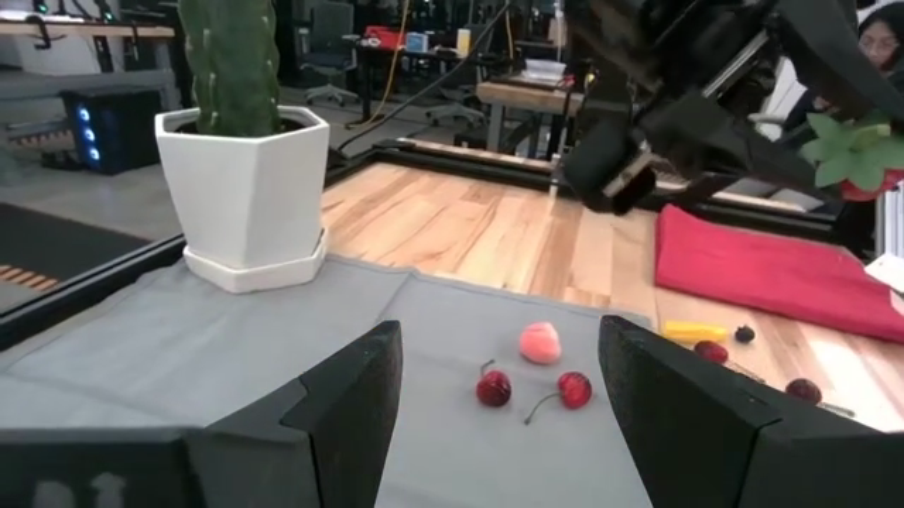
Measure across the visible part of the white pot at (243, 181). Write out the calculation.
Actual span ≈ 11.7 cm
Opposite edges: (173, 202), (320, 197)
Span in pixels = √((320 − 173)² + (202 − 197)²) = 147 px
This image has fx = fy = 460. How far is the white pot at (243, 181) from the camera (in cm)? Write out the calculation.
Distance from the camera = focal length × actual span ÷ span in pixels = 460 × 11.7 ÷ 147 = 36.6 cm
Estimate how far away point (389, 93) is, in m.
4.535
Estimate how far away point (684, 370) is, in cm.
7.5
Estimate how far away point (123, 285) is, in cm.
39.2
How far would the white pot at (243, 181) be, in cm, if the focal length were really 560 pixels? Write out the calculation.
Distance from the camera = focal length × actual span ÷ span in pixels = 560 × 11.7 ÷ 147 = 44.6 cm
